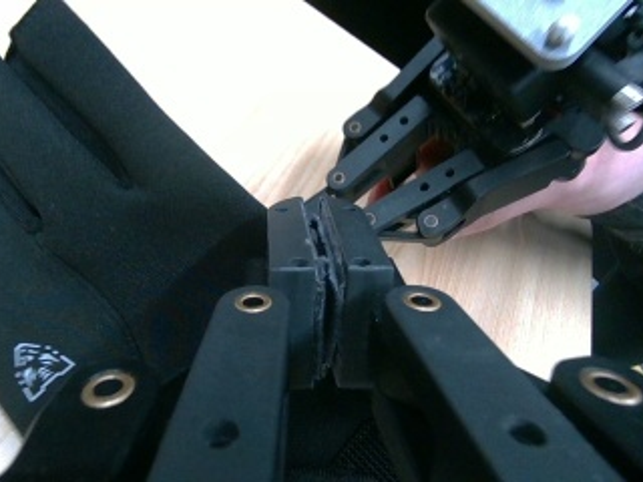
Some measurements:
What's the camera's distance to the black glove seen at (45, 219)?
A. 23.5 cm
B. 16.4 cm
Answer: B
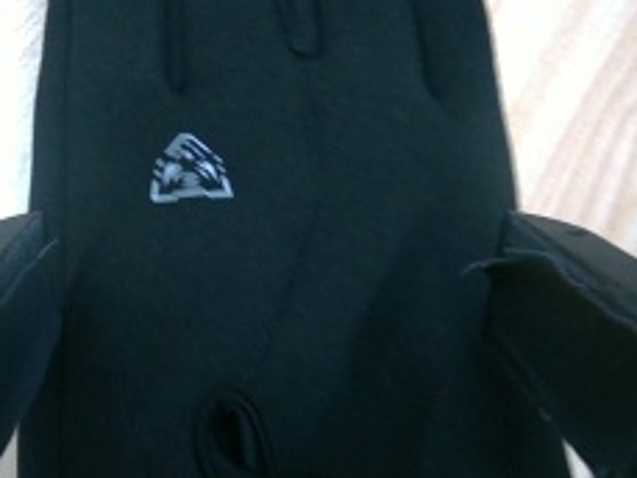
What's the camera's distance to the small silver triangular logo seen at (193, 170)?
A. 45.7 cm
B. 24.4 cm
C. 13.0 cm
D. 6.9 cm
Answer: C
